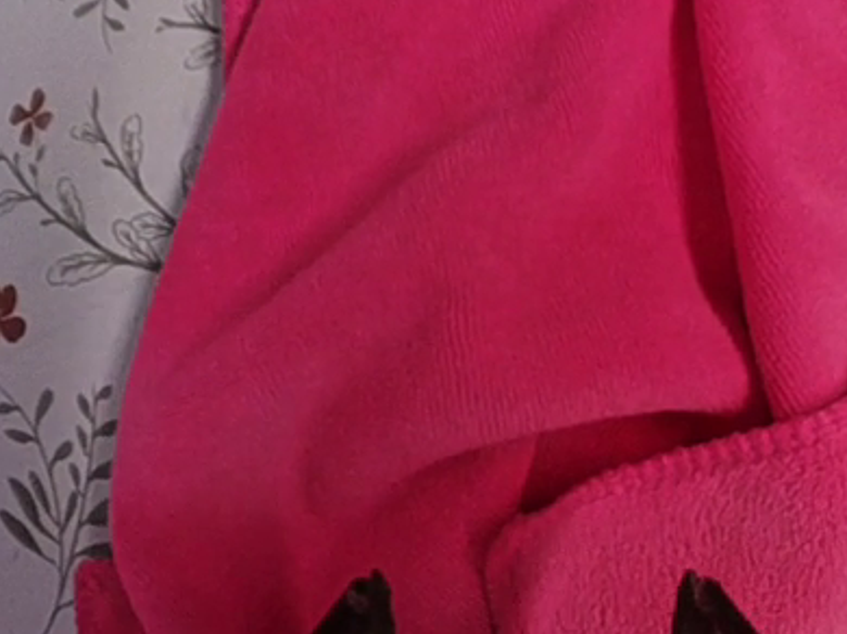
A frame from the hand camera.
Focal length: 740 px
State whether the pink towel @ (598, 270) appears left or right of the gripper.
To reach the pink towel @ (598, 270), the hand has to go right.
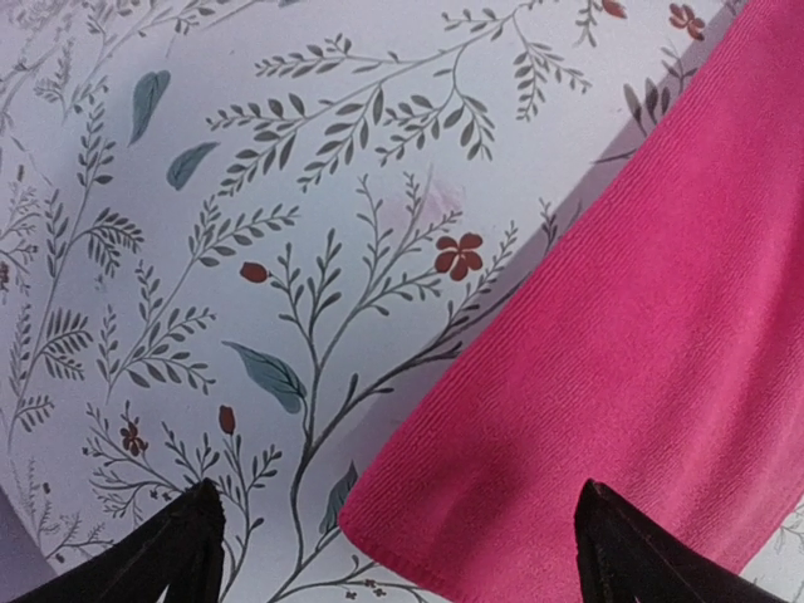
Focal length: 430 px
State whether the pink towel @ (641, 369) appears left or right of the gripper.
To reach the pink towel @ (641, 369), the hand has to go right.
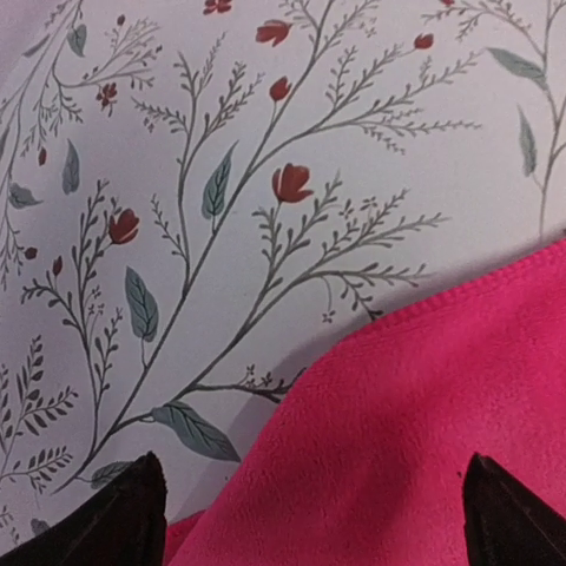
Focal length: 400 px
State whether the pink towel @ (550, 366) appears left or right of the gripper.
To reach the pink towel @ (550, 366), the hand has to go right.
